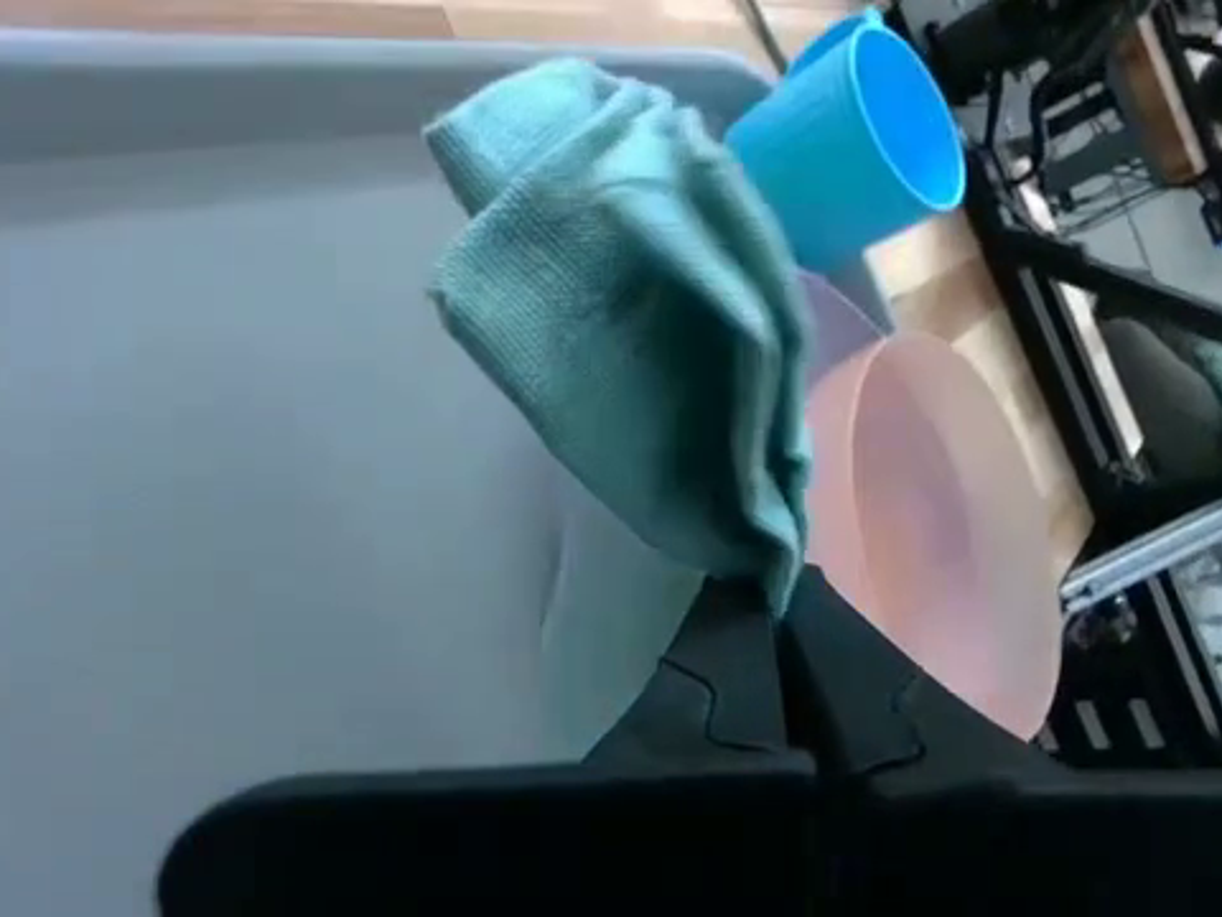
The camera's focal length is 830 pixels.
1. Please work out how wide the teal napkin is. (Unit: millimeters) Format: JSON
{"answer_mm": 38}
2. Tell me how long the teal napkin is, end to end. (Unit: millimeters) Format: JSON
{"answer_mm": 65}
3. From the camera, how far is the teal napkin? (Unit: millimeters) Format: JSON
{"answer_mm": 96}
